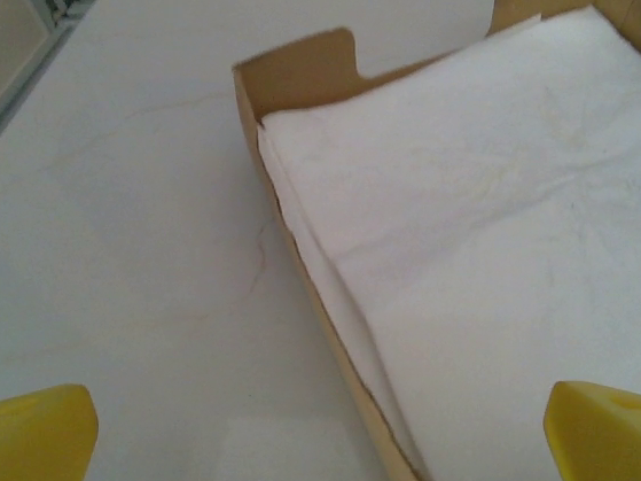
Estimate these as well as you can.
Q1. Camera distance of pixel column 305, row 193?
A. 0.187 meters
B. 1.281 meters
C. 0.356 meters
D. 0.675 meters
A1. A. 0.187 meters

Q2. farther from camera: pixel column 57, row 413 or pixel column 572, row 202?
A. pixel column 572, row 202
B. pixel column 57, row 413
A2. A. pixel column 572, row 202

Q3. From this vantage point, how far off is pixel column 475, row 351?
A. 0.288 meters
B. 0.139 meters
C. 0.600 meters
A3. B. 0.139 meters

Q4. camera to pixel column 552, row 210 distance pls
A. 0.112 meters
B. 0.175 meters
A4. B. 0.175 meters

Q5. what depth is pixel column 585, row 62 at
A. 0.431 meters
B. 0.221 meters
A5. B. 0.221 meters

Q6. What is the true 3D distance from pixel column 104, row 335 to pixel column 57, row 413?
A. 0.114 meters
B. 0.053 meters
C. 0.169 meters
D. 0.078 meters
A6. A. 0.114 meters

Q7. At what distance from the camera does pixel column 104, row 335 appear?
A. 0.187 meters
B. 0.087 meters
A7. A. 0.187 meters

